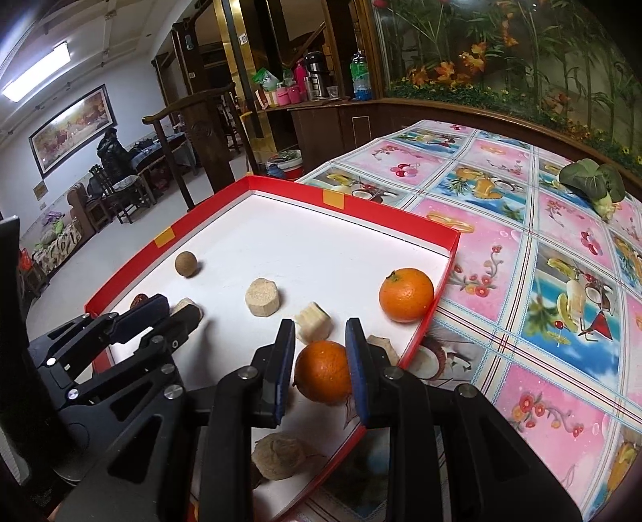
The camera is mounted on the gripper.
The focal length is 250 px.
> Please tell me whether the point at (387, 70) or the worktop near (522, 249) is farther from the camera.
point at (387, 70)
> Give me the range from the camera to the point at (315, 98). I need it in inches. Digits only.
56.5
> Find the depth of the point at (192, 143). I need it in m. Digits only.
0.907
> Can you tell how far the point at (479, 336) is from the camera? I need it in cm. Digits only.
13.6
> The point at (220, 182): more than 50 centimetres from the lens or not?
yes
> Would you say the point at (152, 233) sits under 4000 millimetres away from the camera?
yes
